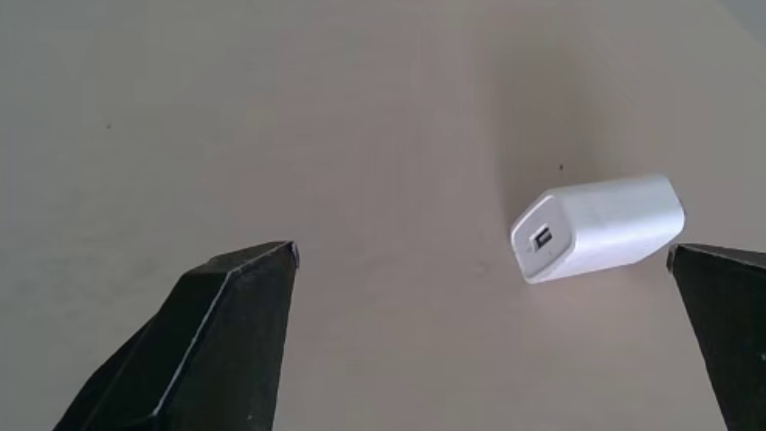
The length of the charger is what?
1. 15 millimeters
2. 61 millimeters
3. 125 millimeters
4. 30 millimeters
2
Please tell me the depth of the charger as seen from the camera.
1. 334 millimeters
2. 569 millimeters
3. 196 millimeters
3
